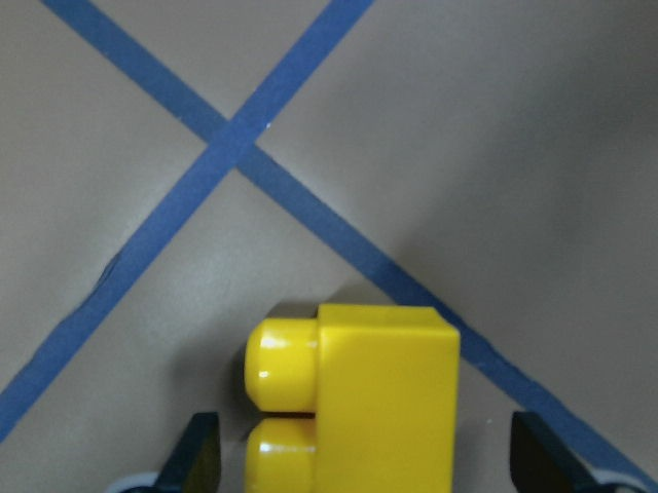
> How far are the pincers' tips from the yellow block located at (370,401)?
0.034 meters.
